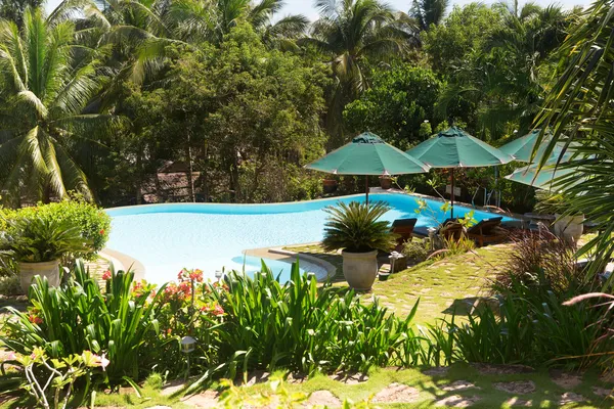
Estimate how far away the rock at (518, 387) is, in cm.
439.1
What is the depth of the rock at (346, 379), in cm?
474.2
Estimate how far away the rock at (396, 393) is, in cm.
434.4
